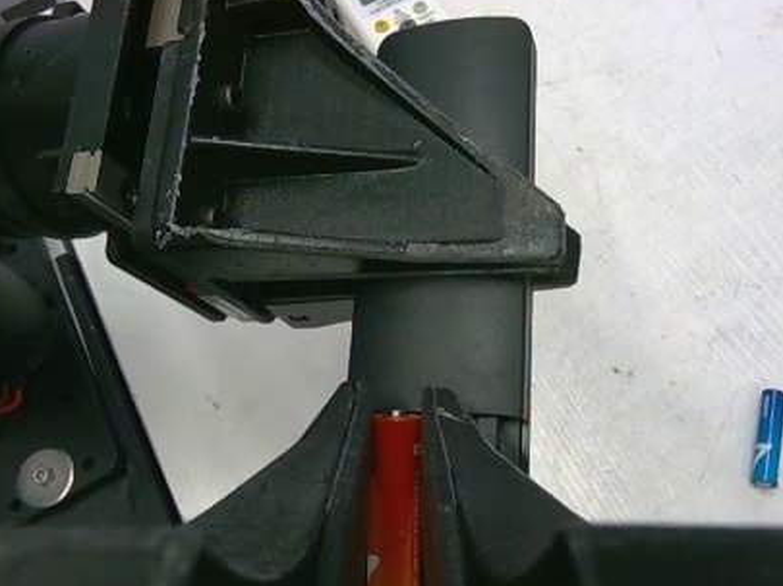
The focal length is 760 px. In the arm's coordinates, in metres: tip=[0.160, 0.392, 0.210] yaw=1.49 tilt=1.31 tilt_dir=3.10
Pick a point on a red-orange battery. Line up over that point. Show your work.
Red-orange battery: at (391, 527)
Spot straight below the gripper: (398, 413)
Error right in the picture ≈ 0.001 m
Error up in the picture ≈ -0.024 m
Picture right, in the arm's axes = (cos(yaw), sin(yaw)) = (cos(1.49), sin(1.49)) = (0.081, 0.997)
Picture up, in the arm's axes = (-sin(yaw), cos(yaw)) = (-0.997, 0.081)
Move = error right × picture right + error up × picture up = 0.001 × (0.081, 0.997) + (-0.024) × (-0.997, 0.081) = (0.024, -0.001) m
New position = tip + move = (0.160, 0.392) + (0.024, -0.001) = (0.184, 0.391) m
Length of the move = √(0.024² + (-0.001)²) = 0.024 m
Lined up before moving (within 0.02 m)? 0.024 ≥ 0.02, so no
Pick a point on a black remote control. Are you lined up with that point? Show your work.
Black remote control: at (457, 91)
Spot straight below the gripper: (398, 413)
Error right in the picture ≈ 0.015 m
Error up in the picture ≈ 0.072 m
Picture right, in the arm's axes = (cos(yaw), sin(yaw)) = (cos(1.49), sin(1.49)) = (0.081, 0.997)
Picture up, in the arm's axes = (-sin(yaw), cos(yaw)) = (-0.997, 0.081)
Move = error right × picture right + error up × picture up = 0.015 × (0.081, 0.997) + 0.072 × (-0.997, 0.081) = (-0.071, 0.021) m
New position = tip + move = (0.160, 0.392) + (-0.071, 0.021) = (0.089, 0.413) m
Length of the move = √((-0.071)² + 0.021²) = 0.074 m
Lined up (within 0.02 m)? 0.074 ≥ 0.02, so no
